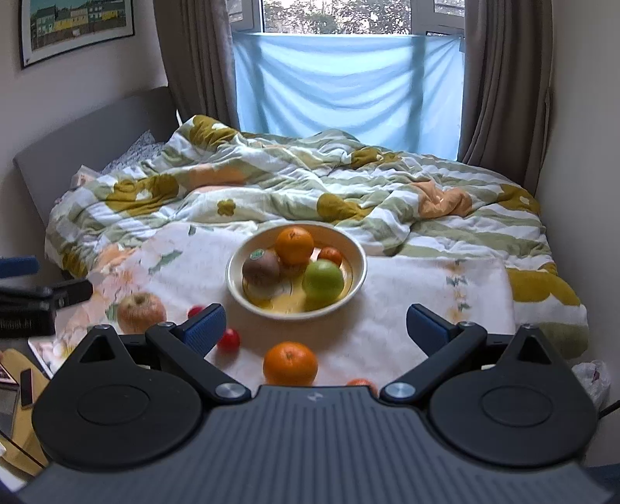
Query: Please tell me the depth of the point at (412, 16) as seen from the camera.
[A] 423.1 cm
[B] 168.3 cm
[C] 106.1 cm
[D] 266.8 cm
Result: [C]
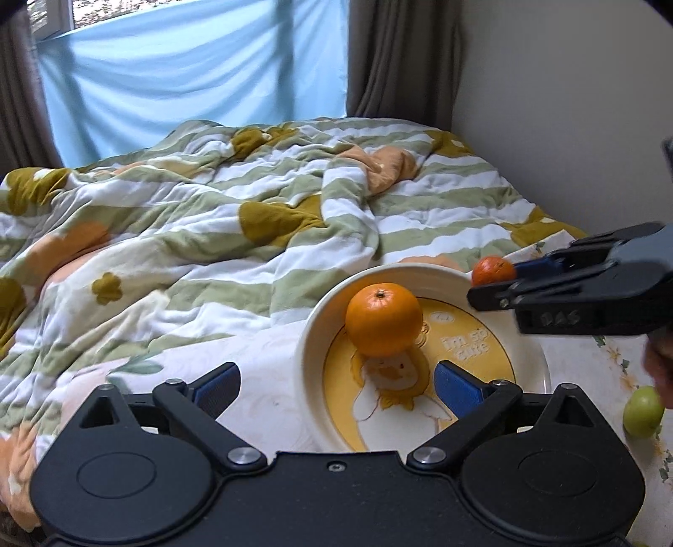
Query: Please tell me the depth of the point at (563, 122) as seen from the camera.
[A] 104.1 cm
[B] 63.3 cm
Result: [B]
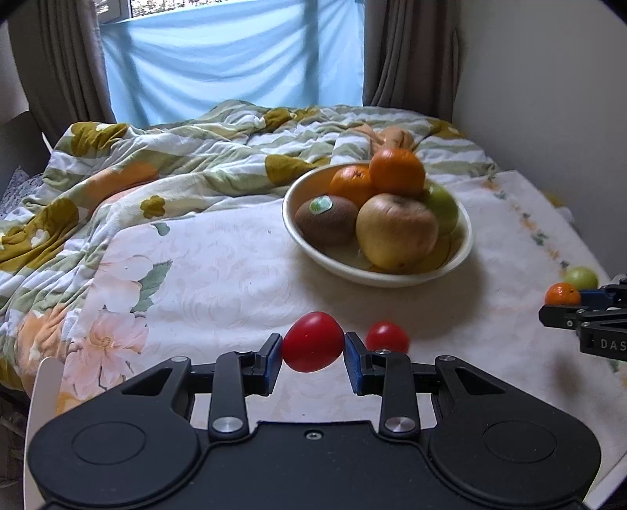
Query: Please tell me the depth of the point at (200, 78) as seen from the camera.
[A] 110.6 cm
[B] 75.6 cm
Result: [A]
